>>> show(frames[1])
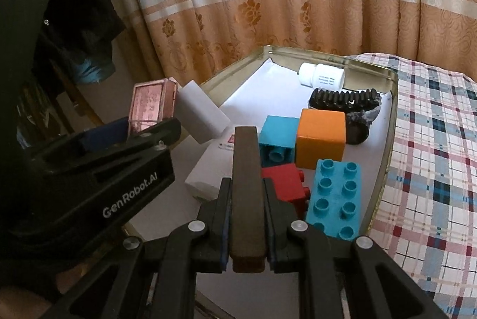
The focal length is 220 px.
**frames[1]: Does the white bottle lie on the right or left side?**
right

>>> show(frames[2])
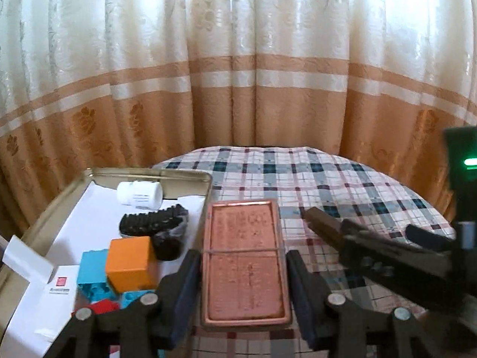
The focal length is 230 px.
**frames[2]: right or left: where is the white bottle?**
left

